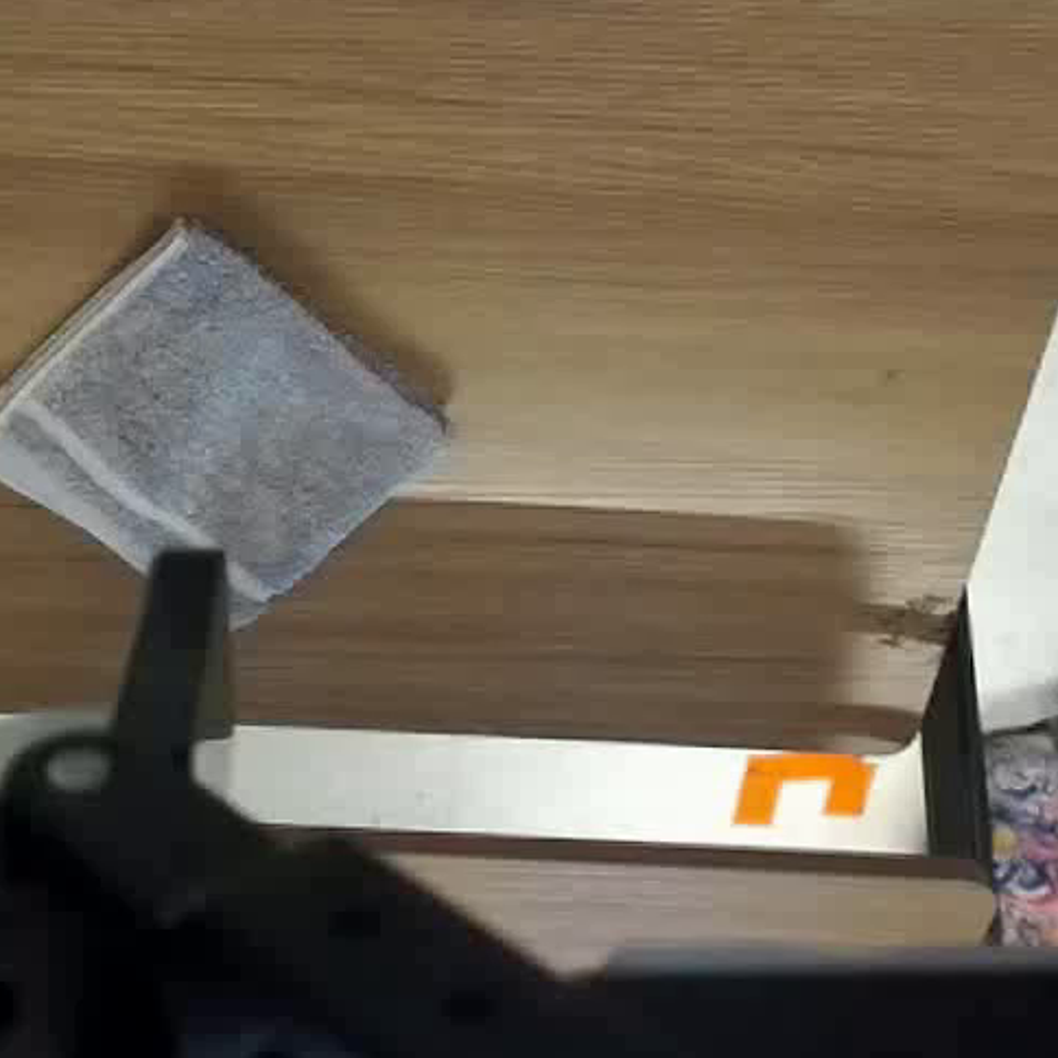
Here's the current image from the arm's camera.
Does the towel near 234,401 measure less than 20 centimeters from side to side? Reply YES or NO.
YES
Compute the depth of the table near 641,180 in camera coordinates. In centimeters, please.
approximately 69.3 centimeters
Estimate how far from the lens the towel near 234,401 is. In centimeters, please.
approximately 72.5 centimeters
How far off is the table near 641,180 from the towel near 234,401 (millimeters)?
approximately 205 millimeters
